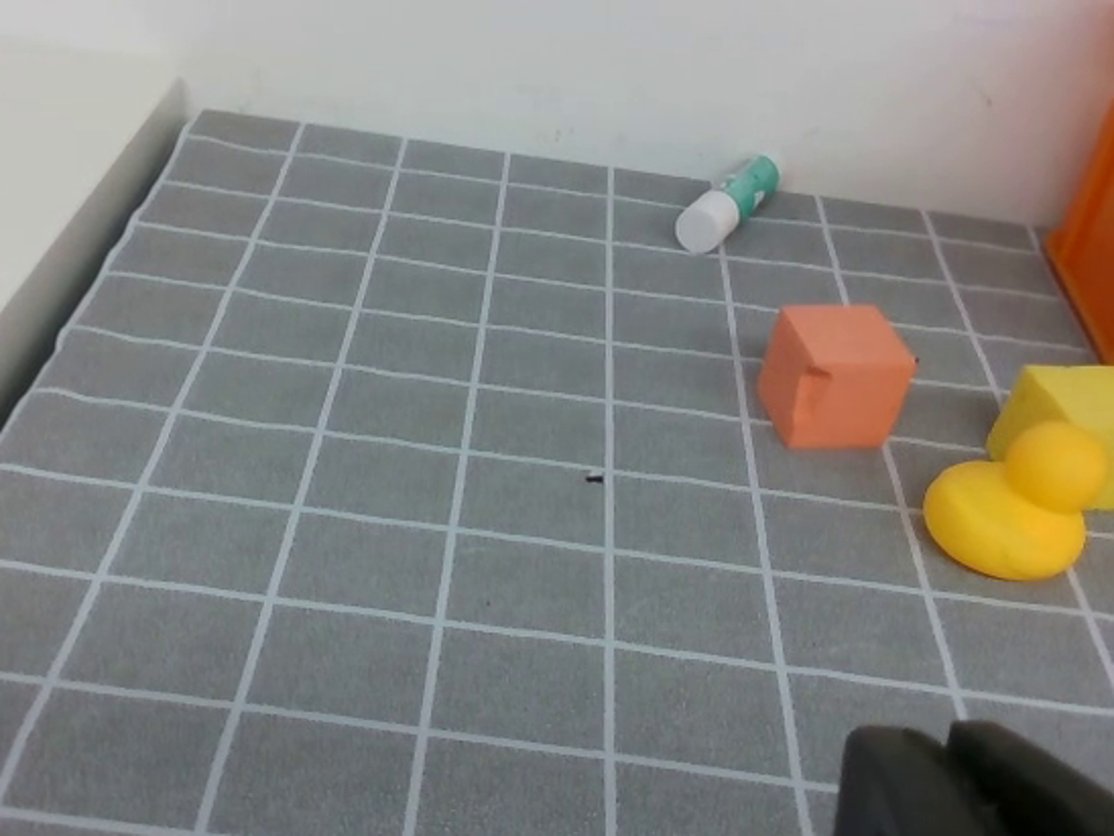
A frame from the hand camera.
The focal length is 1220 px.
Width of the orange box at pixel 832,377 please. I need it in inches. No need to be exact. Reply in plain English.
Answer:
The width across the orange box at pixel 832,377 works out to 2 in.
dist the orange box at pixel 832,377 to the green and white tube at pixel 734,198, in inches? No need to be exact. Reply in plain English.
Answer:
The segment joining the orange box at pixel 832,377 and the green and white tube at pixel 734,198 has a length of 6 in.
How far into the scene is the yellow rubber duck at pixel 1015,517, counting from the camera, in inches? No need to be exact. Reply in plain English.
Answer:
The yellow rubber duck at pixel 1015,517 lies at roughly 15 in from the camera.
